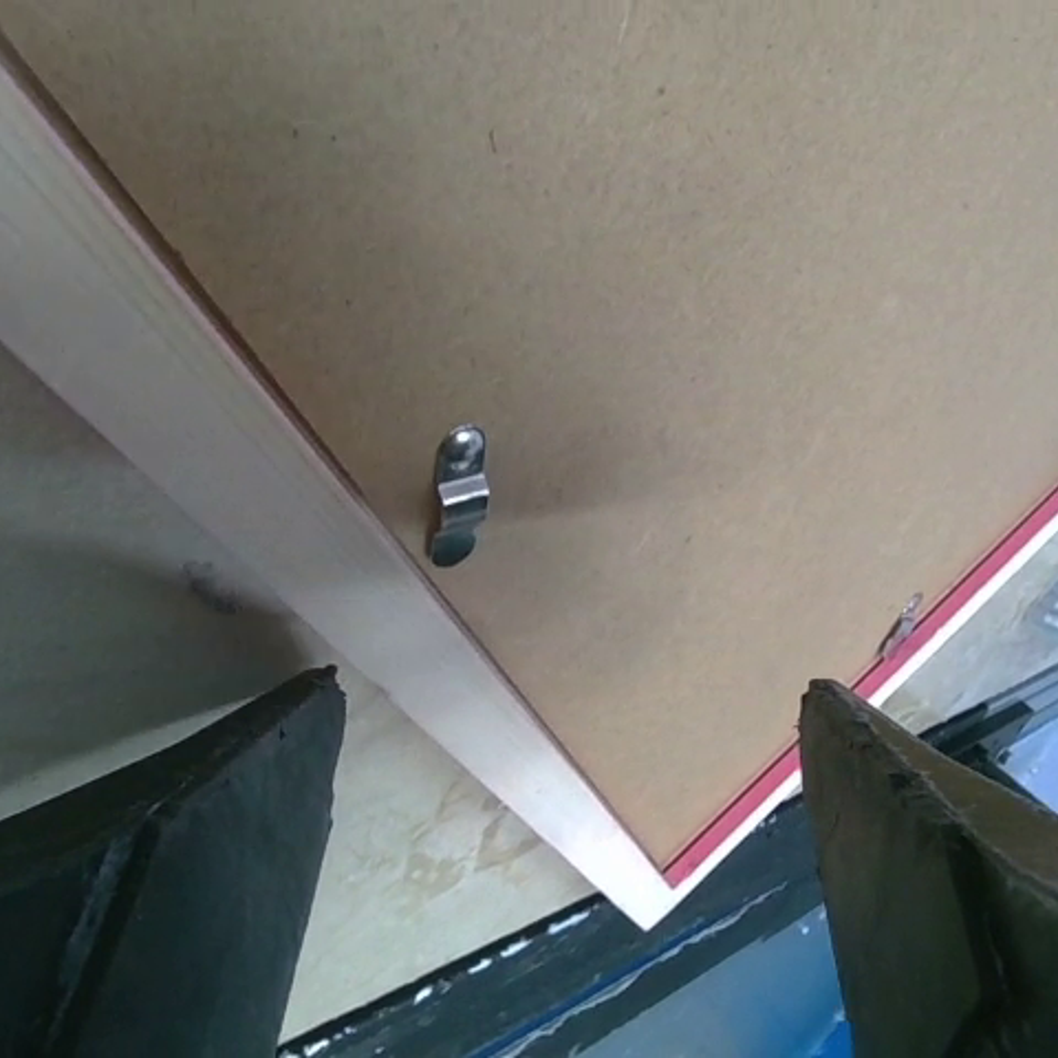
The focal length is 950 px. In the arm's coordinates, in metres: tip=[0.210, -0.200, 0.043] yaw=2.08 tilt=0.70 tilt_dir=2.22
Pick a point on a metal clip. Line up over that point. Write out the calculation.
Metal clip: at (457, 497)
Spot straight below the gripper: (479, 598)
Offset right in the image: about -0.001 m
Offset up in the image: about 0.025 m
Image right, in the arm's axes = (cos(yaw), sin(yaw)) = (cos(2.08), sin(2.08)) = (-0.487, 0.873)
Image up, in the arm's axes = (-sin(yaw), cos(yaw)) = (-0.873, -0.487)
Move = offset right * image right + offset up * image up = -0.001 * (-0.487, 0.873) + 0.025 * (-0.873, -0.487) = (-0.021, -0.013) m
New position = tip + move = (0.210, -0.200) + (-0.021, -0.013) = (0.189, -0.213) m
Distance to move = sqrt((-0.021)^2 + (-0.013)^2) = 0.025 m
Already lined up (within 0.02 m)? 0.025 >= 0.02, so no
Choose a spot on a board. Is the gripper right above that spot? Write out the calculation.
Board: at (779, 265)
Spot straight below the gripper: (479, 598)
Offset right in the image: about 0.066 m
Offset up in the image: about 0.042 m
Image right, in the arm's axes = (cos(yaw), sin(yaw)) = (cos(2.08), sin(2.08)) = (-0.487, 0.873)
Image up, in the arm's axes = (-sin(yaw), cos(yaw)) = (-0.873, -0.487)
Move = offset right * image right + offset up * image up = 0.066 * (-0.487, 0.873) + 0.042 * (-0.873, -0.487) = (-0.069, 0.037) m
New position = tip + move = (0.210, -0.200) + (-0.069, 0.037) = (0.141, -0.163) m
Distance to move = sqrt((-0.069)^2 + 0.037^2) = 0.078 m
Lined up (within 0.02 m)? 0.078 >= 0.02, so no
